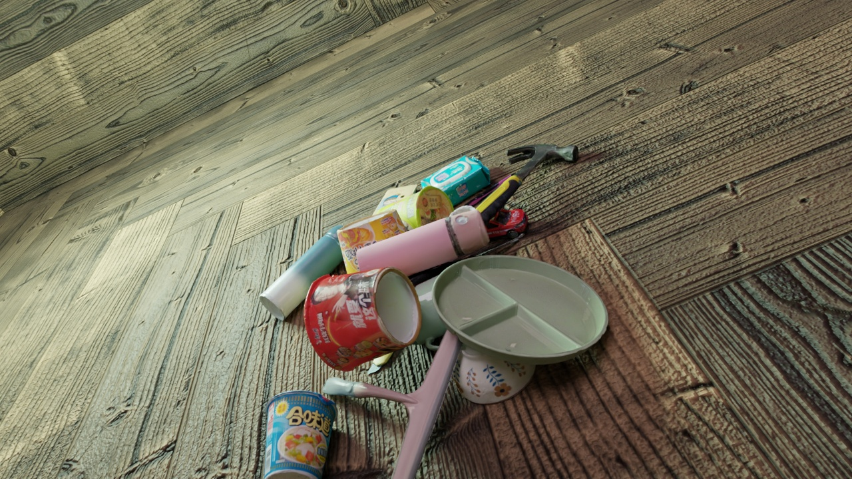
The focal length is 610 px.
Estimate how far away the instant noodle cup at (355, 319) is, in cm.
82.5
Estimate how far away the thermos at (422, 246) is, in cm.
93.8
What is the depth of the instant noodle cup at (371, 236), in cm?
104.0
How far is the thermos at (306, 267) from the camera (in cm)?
117.6
